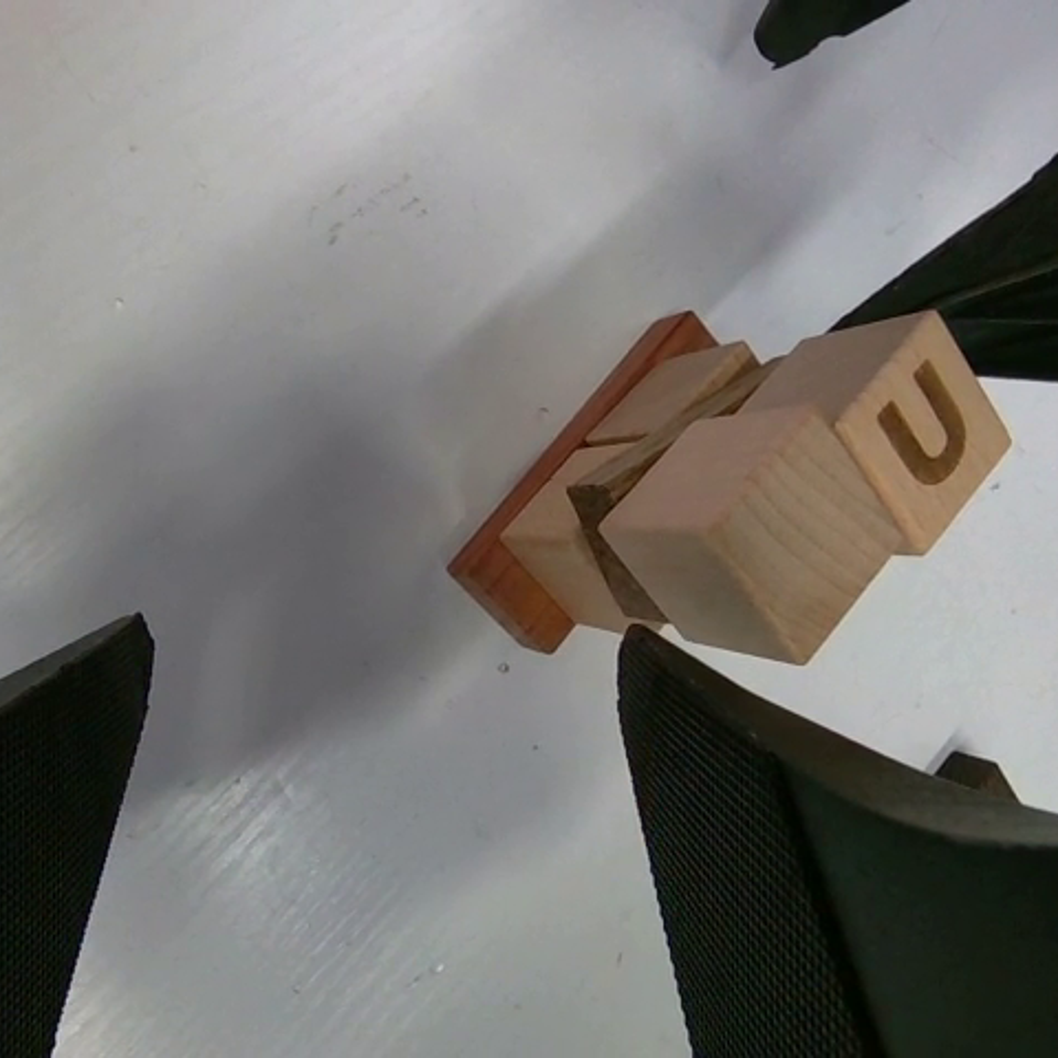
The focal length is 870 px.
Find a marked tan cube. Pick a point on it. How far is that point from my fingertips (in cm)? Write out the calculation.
Where the fingertips would meet: at (379, 637), depth: about 14.9 cm
Marked tan cube: at (893, 384), depth: about 13.7 cm
Forward = object depth - fingertip depth = 13.7 - 14.9 = -1.2 cm
Right of the fingertips: about 8.3 cm
Down from the fingertips: about -4.2 cm
Distance = sqrt(forward^2 + right^2 + down^2) = sqrt((-1.2)^2 + 8.3^2 + (-4.2)^2) = 9.4 cm
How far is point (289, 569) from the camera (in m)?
0.194
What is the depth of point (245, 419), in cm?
19.0
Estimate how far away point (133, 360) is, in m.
0.181
